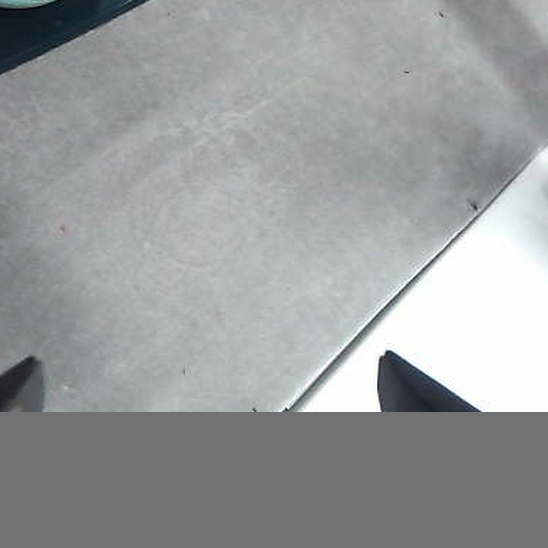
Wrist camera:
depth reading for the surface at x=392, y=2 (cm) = 51
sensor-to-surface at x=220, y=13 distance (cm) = 43
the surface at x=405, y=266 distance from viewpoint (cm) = 42
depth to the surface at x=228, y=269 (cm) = 36
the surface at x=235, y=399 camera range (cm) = 34
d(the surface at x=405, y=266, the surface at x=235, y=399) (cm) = 14
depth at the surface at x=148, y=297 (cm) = 34
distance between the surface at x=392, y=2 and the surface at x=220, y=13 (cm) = 15
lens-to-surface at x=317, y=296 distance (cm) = 38
